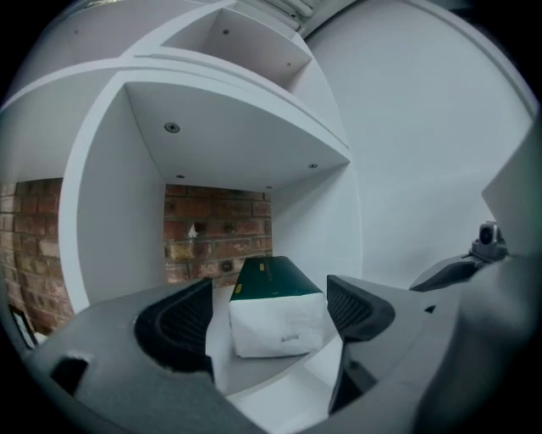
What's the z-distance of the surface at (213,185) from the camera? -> 25.5 cm.
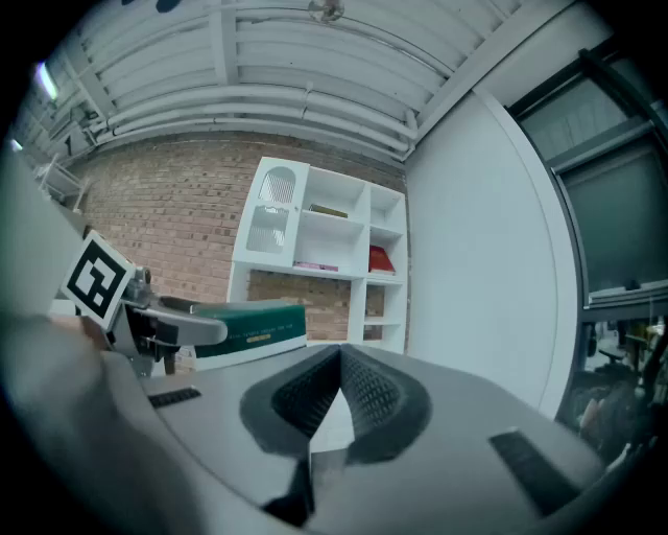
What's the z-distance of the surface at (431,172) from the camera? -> 119.3 cm.
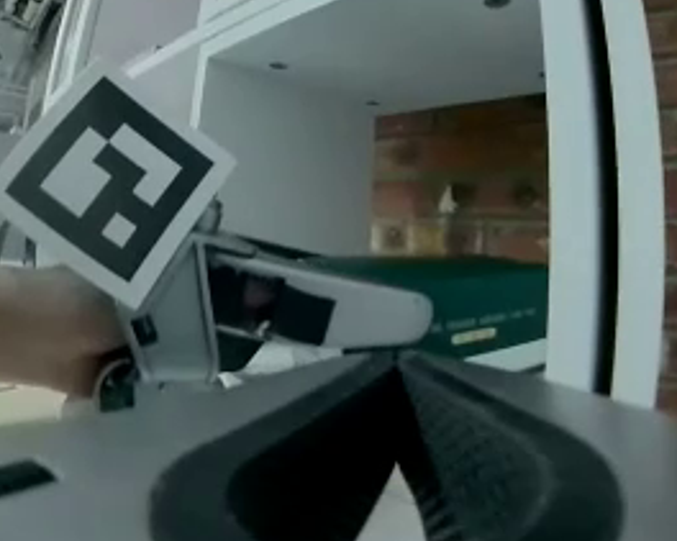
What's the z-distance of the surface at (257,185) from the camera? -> 33.1 cm.
